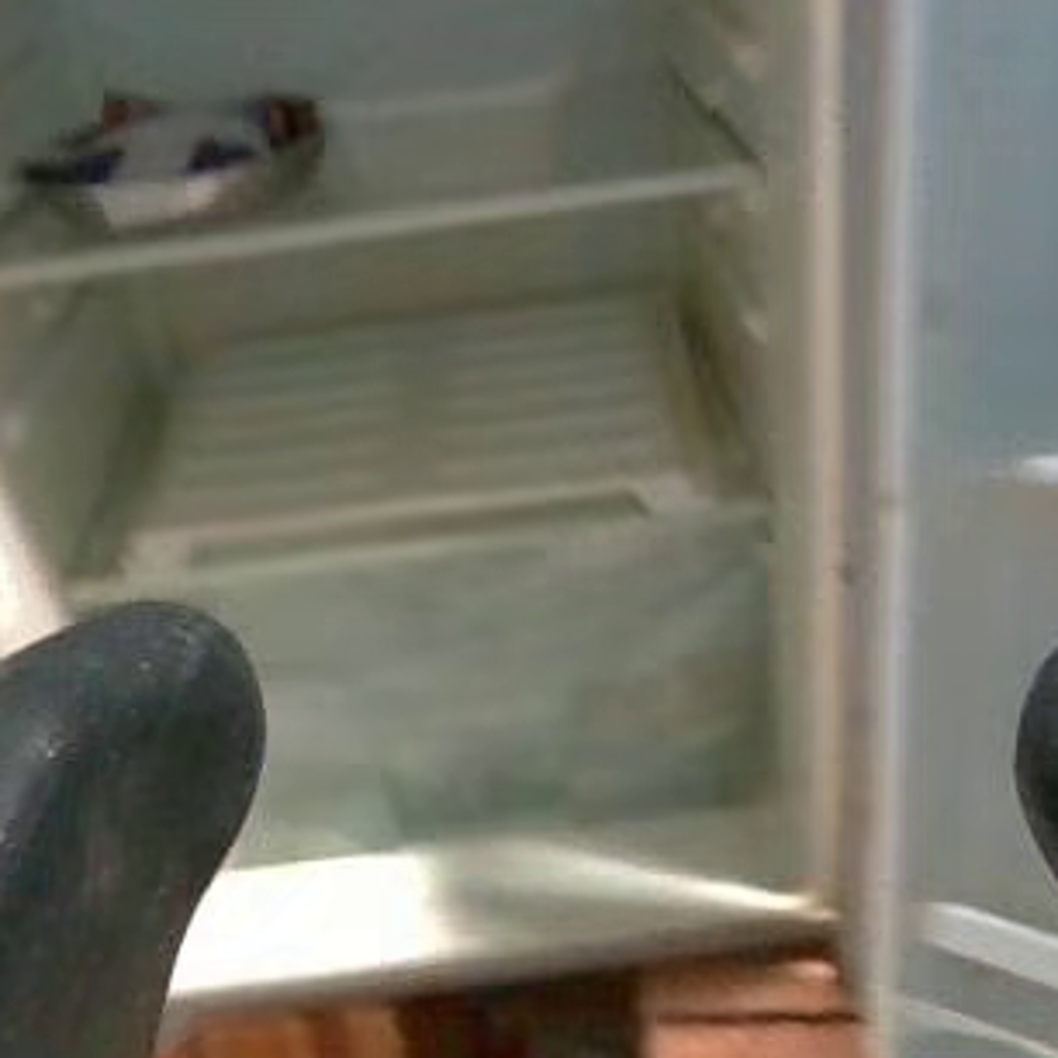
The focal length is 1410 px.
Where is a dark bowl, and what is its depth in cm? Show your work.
Pixel: (174, 150)
Opposite edges: (18, 168), (316, 161)
Size in pixels = √((316 − 18)² + (168 − 161)²) = 298 px
Actual size ≈ 14.4 cm
Depth = focal length × actual size / size in pixels = 1410 × 14.4 / 298 = 68.1 cm
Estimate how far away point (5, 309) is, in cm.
69.0
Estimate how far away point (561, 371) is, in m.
0.83
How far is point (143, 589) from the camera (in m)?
0.74
